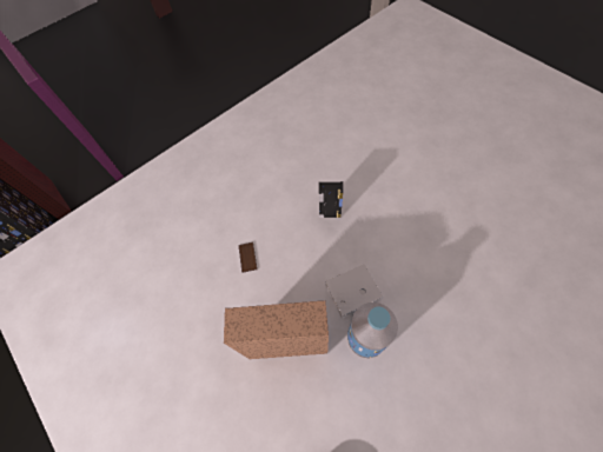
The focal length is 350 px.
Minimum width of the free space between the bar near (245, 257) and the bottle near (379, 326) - 22 cm
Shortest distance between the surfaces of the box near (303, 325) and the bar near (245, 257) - 12 cm
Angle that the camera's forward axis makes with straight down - 27 degrees
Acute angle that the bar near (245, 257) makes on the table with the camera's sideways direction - 79 degrees
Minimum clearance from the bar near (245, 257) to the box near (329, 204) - 15 cm
